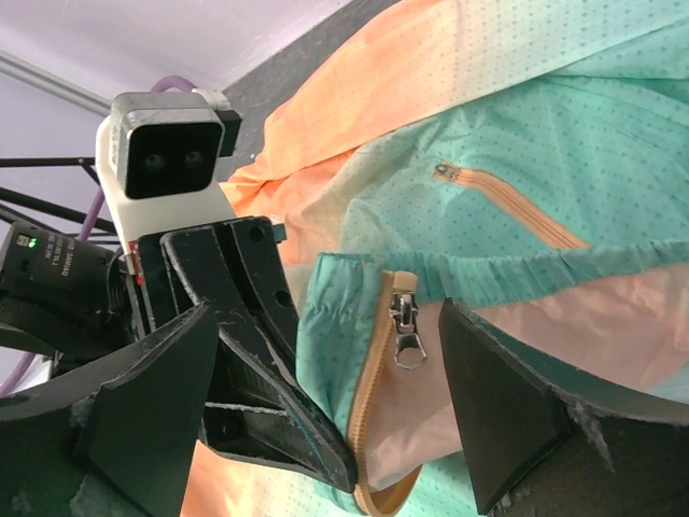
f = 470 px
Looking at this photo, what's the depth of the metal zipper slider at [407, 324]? 16.5 cm
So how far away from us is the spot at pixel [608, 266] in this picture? 19.0 cm
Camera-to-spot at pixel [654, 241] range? 18.8 cm
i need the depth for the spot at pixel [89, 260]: 25.6 cm
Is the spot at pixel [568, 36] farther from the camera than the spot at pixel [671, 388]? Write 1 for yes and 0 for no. 1
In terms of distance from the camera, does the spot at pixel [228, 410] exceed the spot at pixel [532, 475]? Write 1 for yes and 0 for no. 1
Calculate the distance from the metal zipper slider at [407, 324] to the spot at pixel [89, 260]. 18.9 cm
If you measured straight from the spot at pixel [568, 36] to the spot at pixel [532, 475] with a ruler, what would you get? 24.3 cm
